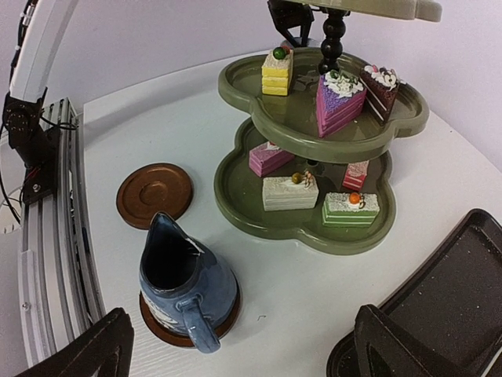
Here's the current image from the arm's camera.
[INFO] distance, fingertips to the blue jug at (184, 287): 11 cm.
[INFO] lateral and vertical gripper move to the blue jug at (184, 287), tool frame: Left: 4 cm; down: 6 cm.
